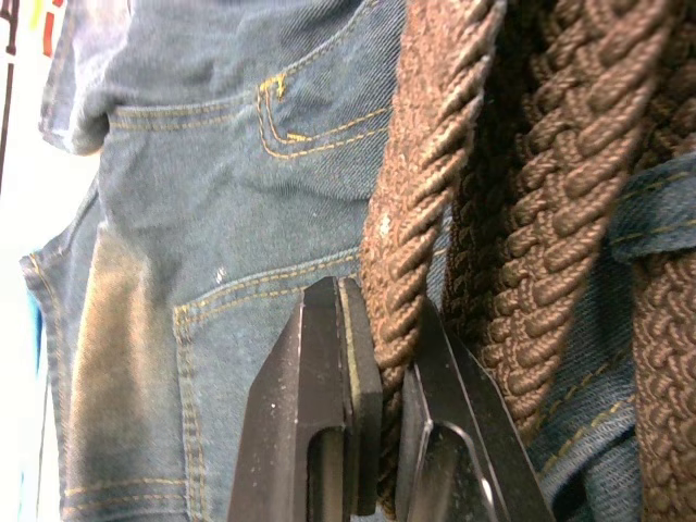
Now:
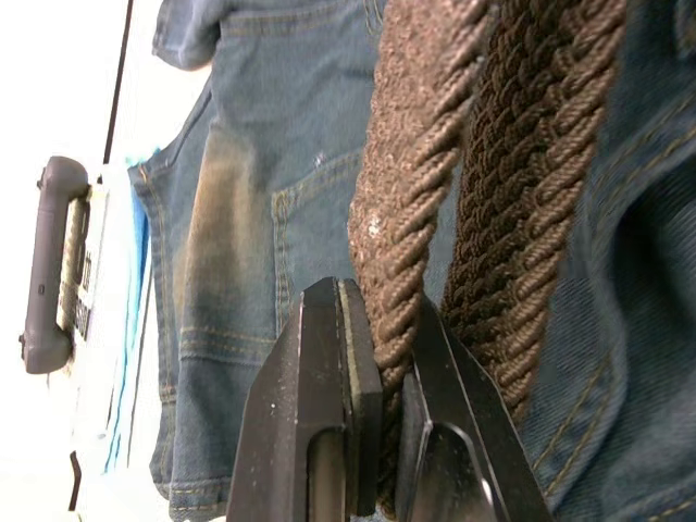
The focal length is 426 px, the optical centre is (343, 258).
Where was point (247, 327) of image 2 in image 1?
[152, 469]
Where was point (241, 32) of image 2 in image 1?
[130, 126]
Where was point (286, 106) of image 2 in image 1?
[182, 210]
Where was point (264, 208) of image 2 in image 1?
[165, 324]
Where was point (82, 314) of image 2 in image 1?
out of view
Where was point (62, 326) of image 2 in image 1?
out of view
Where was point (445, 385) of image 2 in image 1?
on the gripper
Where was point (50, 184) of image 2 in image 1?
out of view
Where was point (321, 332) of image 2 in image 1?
on the gripper
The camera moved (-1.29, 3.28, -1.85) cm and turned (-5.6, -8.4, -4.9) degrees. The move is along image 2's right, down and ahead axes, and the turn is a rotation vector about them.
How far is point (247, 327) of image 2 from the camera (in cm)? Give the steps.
Same point in image 1: (152, 469)
Lens distortion: small
Without the rotation = (152, 469) rotated by (5.6, 8.4, 4.9) degrees = (215, 397)
Disparity in y = 397 − 327 = 70 px
Pixels from centre = 397 − 258 = 139 px
Depth = (focal length × move down − pixels from centre × move ahead) ÷ disparity = (426 × 3.28 − 139 × (-1.85)) ÷ 70 = (1397.28 − (-257.15)) ÷ 70 = 1654.43 ÷ 70 = 23.6 cm
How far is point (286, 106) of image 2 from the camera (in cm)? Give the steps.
Same point in image 1: (182, 210)
Lens distortion: small
Without the rotation = (182, 210) rotated by (5.6, 8.4, 4.9) degrees = (254, 159)
Disparity in y = 159 − 106 = 53 px
Pixels from centre = 159 − 258 = -99 px
Depth = (focal length × move down − pixels from centre × move ahead) ÷ disparity = (426 × 3.28 − (-99) × (-1.85)) ÷ 53 = (1397.28 − 183.15) ÷ 53 = 1214.13 ÷ 53 = 22.9 cm
